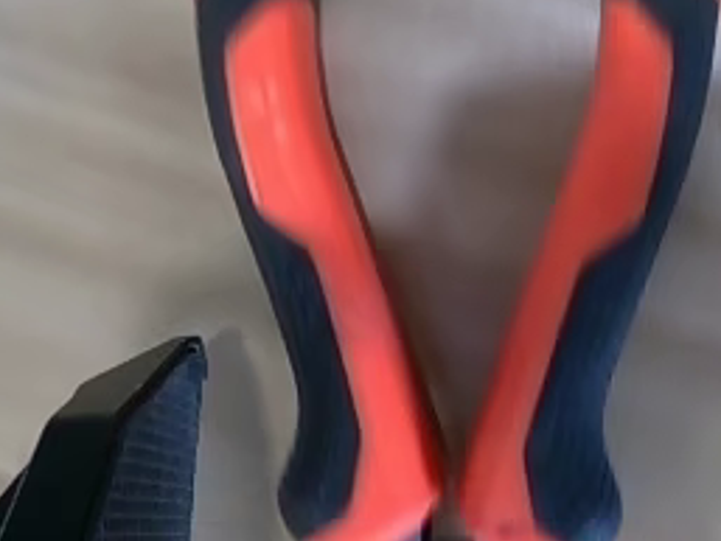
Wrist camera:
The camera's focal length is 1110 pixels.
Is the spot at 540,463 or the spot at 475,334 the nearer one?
The spot at 540,463

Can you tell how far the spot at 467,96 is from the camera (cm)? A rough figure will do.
Around 14 centimeters

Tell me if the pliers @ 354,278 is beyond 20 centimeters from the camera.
No

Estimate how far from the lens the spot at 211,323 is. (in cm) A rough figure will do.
Around 15 centimeters

